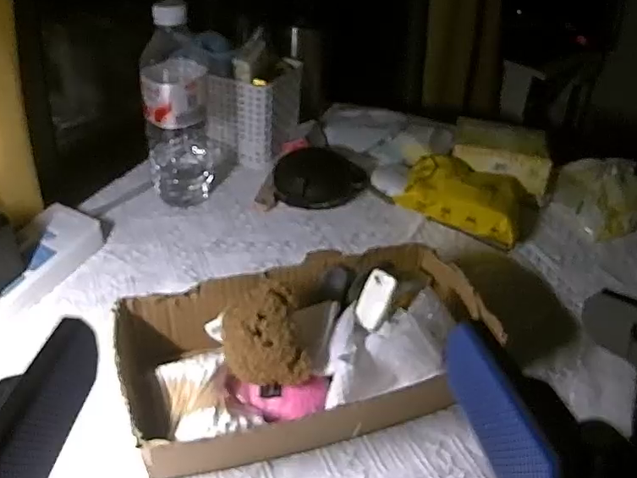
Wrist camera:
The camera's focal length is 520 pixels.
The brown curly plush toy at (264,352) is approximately 1.9 in in width.
